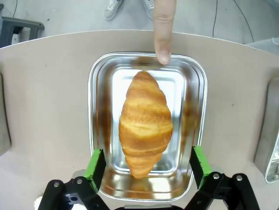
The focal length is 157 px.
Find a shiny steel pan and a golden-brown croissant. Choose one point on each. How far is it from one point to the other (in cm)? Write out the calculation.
Shiny steel pan: pixel (101, 83), depth ≈ 18.4 cm
Golden-brown croissant: pixel (144, 123), depth ≈ 17.9 cm
Gap across the image ≈ 7.0 cm
Depth gap = 18.4 - 17.9 = 0.5 cm
Distance = sqrt(gap across the image^2 + depth gap^2) = sqrt(7.0^2 + 0.5^2) = 7.0 cm
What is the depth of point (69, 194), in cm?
8.8
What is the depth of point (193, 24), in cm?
98.8
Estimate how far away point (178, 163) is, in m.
0.226
